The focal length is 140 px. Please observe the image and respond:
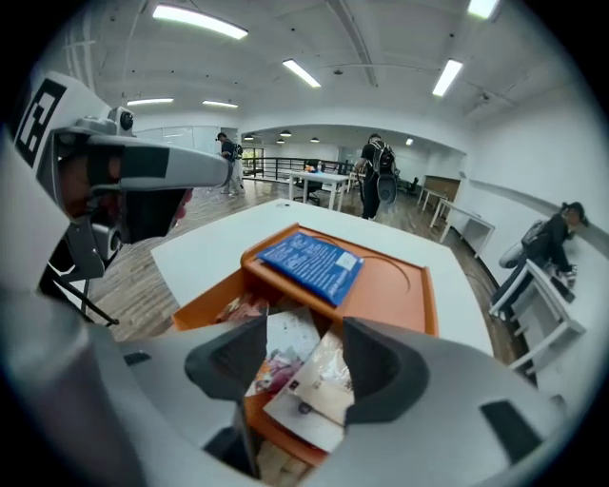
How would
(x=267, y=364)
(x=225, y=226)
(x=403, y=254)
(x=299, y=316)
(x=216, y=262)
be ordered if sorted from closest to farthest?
(x=267, y=364) < (x=299, y=316) < (x=216, y=262) < (x=403, y=254) < (x=225, y=226)

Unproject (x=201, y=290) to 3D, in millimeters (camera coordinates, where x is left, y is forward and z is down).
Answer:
(179, 208, 76)

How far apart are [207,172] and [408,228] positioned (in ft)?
10.41

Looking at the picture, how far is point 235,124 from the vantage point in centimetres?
408.0

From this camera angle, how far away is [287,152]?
487.0cm

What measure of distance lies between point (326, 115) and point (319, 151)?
1.41 m

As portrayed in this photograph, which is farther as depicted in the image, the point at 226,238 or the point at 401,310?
the point at 226,238

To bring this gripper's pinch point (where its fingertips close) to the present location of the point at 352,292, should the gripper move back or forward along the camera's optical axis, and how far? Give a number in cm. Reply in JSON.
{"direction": "forward", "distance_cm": 4.5}

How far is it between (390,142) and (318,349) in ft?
19.69

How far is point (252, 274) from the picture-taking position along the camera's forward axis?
196mm

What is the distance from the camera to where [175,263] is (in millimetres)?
251

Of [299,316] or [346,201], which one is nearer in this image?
[299,316]

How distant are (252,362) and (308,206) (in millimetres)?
599

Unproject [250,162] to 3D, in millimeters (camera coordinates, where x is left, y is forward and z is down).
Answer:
(2102, 4804, -3199)

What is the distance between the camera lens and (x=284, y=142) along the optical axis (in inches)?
183.92

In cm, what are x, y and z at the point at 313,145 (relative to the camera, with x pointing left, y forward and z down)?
(-26.0, 446.6, -358.8)

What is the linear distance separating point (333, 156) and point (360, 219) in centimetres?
503.3

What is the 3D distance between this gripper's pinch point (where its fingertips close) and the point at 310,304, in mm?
35

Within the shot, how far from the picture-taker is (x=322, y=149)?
447.1 cm

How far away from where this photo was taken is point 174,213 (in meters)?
0.10

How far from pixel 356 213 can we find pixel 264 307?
2928mm

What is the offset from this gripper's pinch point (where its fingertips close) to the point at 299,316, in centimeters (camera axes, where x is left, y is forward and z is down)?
(0.1, 5.5, 3.1)

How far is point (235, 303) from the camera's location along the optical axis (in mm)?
179

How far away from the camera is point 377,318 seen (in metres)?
0.12

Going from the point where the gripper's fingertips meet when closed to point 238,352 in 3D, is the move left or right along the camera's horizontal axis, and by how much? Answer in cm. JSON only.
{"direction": "left", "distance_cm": 2.7}

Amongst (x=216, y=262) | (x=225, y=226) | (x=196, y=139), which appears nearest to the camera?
(x=216, y=262)

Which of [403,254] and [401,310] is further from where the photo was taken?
[403,254]
